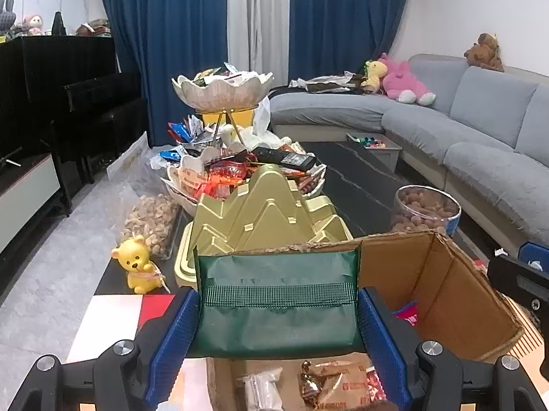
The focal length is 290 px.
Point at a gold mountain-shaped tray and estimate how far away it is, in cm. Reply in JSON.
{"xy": [266, 213], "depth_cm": 28.9}
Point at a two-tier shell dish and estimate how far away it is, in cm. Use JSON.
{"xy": [224, 90], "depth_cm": 44.7}
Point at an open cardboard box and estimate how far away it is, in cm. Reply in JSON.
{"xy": [445, 288], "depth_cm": 26.1}
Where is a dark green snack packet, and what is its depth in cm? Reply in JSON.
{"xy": [276, 302], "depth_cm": 11.4}
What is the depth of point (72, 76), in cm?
150.7
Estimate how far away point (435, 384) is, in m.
0.06
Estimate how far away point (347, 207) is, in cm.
62.1
